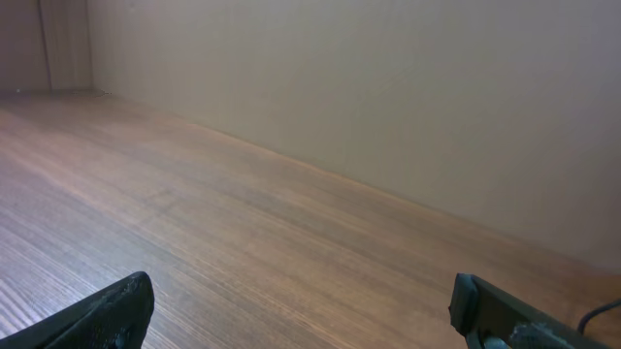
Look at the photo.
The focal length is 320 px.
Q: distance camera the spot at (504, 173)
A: about 53.7 cm
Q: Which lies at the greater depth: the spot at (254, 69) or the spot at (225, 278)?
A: the spot at (254, 69)
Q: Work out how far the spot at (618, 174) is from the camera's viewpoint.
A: about 47.0 cm
